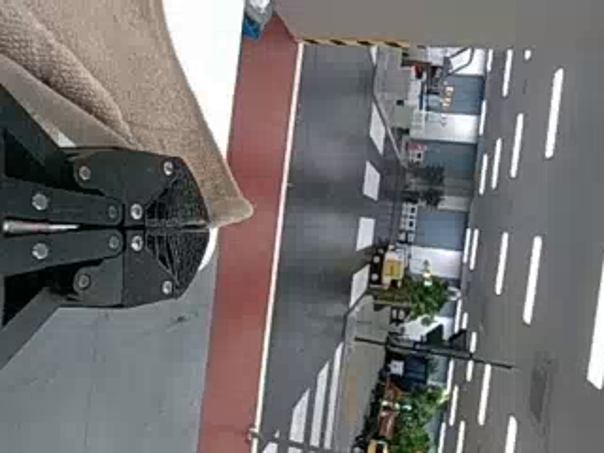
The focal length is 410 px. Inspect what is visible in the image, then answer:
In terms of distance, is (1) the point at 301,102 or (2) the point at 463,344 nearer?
(1) the point at 301,102

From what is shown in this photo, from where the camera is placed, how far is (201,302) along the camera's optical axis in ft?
6.781

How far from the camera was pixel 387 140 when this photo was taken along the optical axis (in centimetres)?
879.8

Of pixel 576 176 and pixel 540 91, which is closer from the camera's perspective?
pixel 576 176

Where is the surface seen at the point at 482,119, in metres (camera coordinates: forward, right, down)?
(12.659, 5.825, -3.451)

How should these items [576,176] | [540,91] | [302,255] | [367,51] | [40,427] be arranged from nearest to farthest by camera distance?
[40,427]
[302,255]
[576,176]
[367,51]
[540,91]

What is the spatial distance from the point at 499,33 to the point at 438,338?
4.899 metres

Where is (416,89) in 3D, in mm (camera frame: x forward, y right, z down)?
(7373, 2115, -2531)

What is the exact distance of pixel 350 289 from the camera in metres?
6.343

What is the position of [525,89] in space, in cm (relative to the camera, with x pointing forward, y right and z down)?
(766.8, 444.1, -272.5)

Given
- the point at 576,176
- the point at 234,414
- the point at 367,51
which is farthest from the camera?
the point at 367,51

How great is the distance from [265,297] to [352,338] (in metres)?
3.721

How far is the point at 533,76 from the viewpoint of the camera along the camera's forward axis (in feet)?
23.804

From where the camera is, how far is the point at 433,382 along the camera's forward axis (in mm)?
12505

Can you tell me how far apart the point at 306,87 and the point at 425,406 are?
35.487ft

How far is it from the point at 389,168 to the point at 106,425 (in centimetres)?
900.7

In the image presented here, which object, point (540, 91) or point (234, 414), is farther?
point (540, 91)

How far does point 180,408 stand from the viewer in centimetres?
199.6

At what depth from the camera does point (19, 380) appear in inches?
46.09

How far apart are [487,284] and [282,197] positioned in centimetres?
757.8

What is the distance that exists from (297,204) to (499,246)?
6.523m

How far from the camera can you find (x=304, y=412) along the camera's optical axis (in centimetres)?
447.9

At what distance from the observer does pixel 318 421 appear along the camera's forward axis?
5075mm
